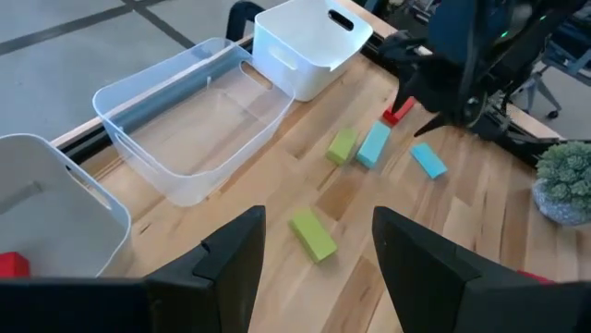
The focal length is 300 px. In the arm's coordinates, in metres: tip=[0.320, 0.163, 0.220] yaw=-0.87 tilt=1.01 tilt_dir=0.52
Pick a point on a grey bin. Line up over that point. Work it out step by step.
Grey bin: pixel (46, 198)
Where the gripper would land: (244, 325)
Gap right in the picture ≈ -0.207 m
Gap up in the picture ≈ 0.101 m
Picture right, in the arm's axes = (cos(yaw), sin(yaw)) = (cos(-0.87), sin(-0.87)) = (0.645, -0.764)
Picture up, in the arm's axes = (-sin(yaw), cos(yaw)) = (0.764, 0.645)
Move = gap right · picture right + gap up · picture up = -0.207 · (0.645, -0.764) + 0.101 · (0.764, 0.645) = (-0.056, 0.223) m
Goal = tip + move = (0.320, 0.163) + (-0.056, 0.223) = (0.264, 0.386) m
Length of the move = √((-0.056)² + 0.223²) = 0.230 m
Lined up already (within 0.02 m)? 0.230 ≥ 0.02, so no
